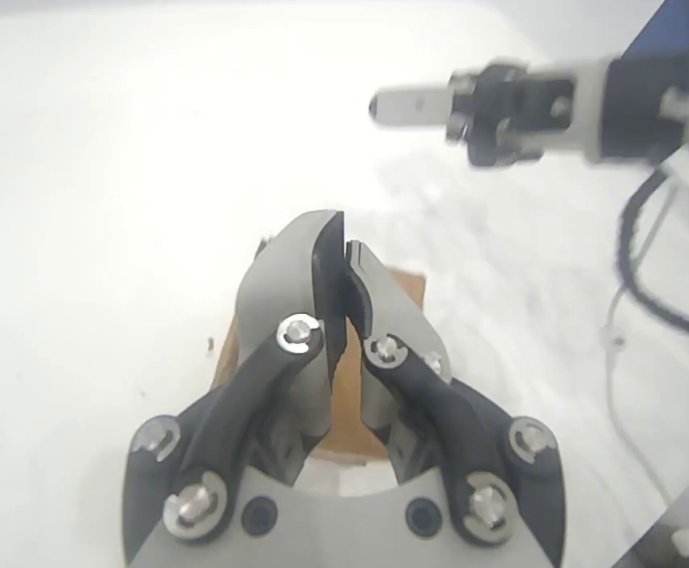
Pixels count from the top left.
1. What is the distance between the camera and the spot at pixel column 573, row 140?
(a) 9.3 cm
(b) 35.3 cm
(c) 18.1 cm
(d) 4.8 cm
(c)
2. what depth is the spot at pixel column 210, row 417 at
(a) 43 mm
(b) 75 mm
(b)
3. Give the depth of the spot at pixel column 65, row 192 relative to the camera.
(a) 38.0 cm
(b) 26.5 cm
(b)
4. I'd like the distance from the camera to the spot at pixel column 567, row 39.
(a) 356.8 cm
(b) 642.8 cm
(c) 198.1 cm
(c)
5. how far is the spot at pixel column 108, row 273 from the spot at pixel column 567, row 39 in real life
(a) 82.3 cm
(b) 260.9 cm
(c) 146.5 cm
(b)
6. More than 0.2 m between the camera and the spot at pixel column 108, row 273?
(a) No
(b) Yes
(b)
